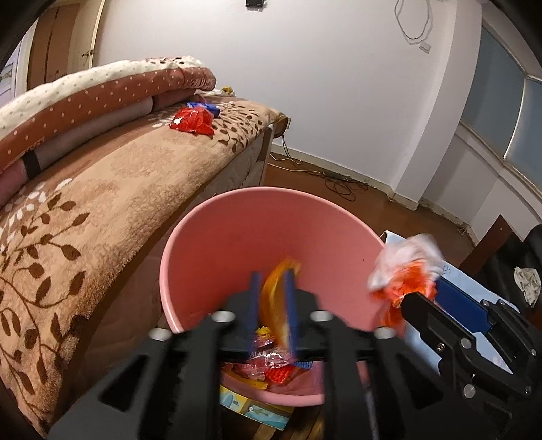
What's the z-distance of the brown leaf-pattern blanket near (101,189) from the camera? About 19.9 cm.
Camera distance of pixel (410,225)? About 134.9 cm.
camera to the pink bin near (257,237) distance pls About 26.4 cm.
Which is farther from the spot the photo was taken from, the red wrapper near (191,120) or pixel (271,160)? Pixel (271,160).
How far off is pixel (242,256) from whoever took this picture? About 26.9 cm.
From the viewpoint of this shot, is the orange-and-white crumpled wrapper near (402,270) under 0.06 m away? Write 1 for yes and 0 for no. 0
